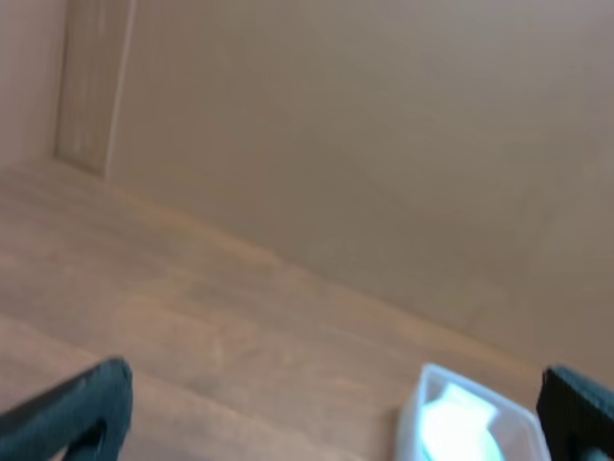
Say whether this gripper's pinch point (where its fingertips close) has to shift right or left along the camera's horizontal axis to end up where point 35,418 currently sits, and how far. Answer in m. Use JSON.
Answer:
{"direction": "left", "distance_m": 0.050}

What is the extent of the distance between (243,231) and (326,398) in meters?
0.380

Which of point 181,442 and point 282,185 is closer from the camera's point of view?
point 181,442

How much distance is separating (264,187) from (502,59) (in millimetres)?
454

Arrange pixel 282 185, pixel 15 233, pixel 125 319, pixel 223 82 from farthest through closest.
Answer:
pixel 282 185
pixel 223 82
pixel 15 233
pixel 125 319

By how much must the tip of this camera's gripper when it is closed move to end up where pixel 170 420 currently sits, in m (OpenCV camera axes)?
(-0.160, 0.181, 0.386)

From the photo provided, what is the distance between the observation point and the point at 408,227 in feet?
2.530

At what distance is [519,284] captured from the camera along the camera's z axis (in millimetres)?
785

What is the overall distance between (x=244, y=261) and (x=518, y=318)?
563mm

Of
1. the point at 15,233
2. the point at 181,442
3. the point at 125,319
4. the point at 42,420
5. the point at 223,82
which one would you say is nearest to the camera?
the point at 42,420

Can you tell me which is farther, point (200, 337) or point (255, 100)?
point (255, 100)

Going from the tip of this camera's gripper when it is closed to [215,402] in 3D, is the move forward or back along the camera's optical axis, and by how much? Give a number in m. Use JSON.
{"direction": "forward", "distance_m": 0.424}

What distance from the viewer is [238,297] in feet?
2.255

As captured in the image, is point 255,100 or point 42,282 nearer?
point 42,282

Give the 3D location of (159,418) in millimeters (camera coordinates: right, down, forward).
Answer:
(-165, 211, 479)

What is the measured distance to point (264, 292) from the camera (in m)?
0.721

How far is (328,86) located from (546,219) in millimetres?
454

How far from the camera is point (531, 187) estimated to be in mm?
696

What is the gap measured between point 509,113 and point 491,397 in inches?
17.34

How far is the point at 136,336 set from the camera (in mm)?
559

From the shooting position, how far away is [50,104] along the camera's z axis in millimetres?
784

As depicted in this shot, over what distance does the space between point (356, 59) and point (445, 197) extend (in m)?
0.284

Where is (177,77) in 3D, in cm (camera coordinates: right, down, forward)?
(-21.8, -25.9, 72.2)

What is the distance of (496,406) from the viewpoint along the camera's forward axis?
57.2cm

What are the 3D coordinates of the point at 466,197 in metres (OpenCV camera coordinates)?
(0.286, -0.059, 0.726)

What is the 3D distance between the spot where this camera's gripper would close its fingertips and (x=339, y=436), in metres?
0.504

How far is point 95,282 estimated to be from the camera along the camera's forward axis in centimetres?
60.7
